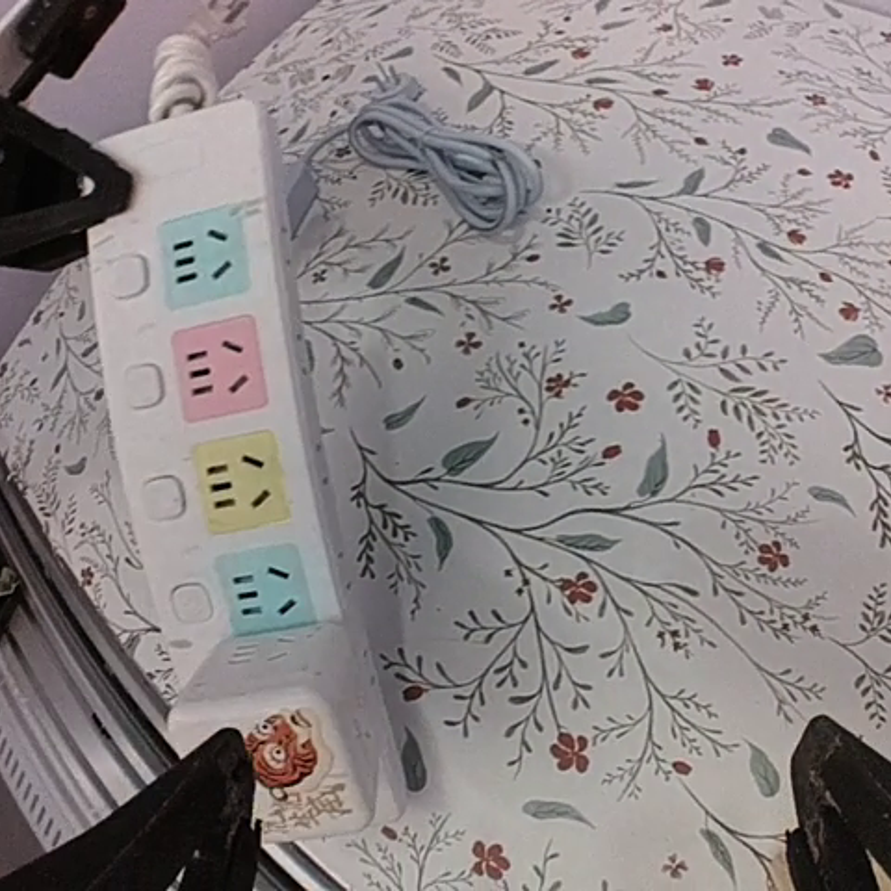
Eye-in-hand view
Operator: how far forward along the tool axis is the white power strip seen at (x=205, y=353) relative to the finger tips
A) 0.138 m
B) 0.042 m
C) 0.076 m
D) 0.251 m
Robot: A
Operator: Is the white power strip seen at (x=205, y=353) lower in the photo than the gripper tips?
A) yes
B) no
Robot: B
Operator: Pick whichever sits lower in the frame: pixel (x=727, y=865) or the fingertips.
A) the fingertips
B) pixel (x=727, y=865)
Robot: B
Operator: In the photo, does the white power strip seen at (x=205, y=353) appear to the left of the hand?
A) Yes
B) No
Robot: A
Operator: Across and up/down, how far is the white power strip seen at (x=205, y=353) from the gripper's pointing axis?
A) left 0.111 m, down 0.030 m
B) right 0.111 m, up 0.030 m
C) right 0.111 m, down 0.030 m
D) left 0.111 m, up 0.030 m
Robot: D
